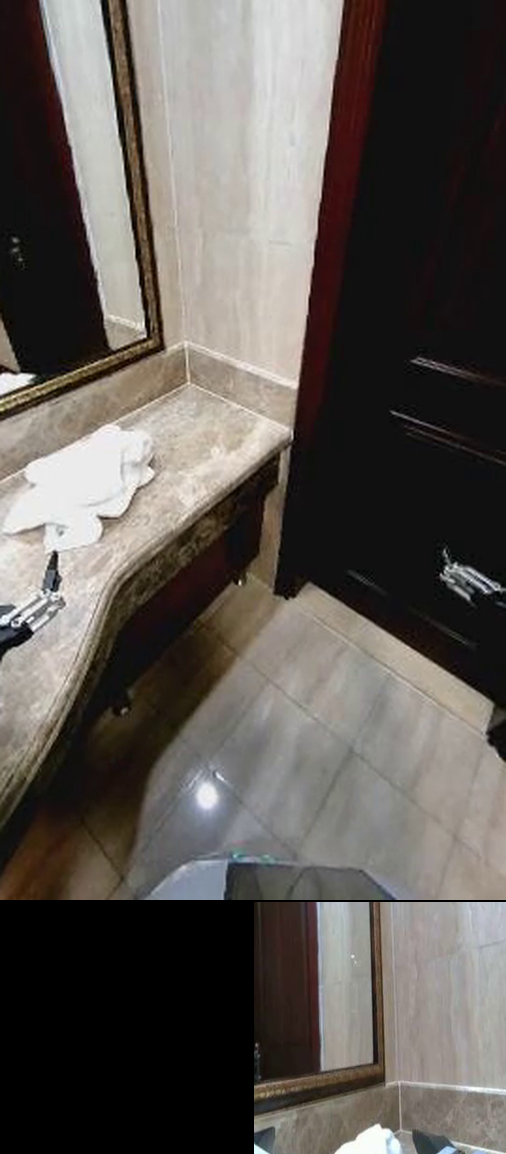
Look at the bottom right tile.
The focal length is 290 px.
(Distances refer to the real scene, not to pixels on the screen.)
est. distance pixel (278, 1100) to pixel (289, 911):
40.8 in.
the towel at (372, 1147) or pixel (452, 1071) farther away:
Pixel (452, 1071).
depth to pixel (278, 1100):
22.9 in.
